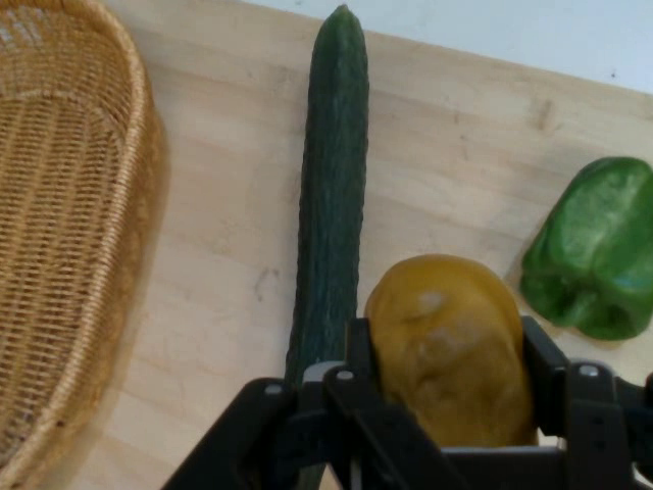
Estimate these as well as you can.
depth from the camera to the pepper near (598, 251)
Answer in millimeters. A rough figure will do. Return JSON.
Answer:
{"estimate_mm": 289}
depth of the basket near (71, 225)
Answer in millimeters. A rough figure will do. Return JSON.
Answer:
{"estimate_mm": 406}
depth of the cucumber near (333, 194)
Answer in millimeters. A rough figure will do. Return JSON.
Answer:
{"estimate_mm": 349}
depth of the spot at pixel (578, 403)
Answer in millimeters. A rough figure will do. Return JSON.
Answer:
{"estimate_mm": 118}
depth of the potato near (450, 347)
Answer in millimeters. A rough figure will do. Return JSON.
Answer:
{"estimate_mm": 154}
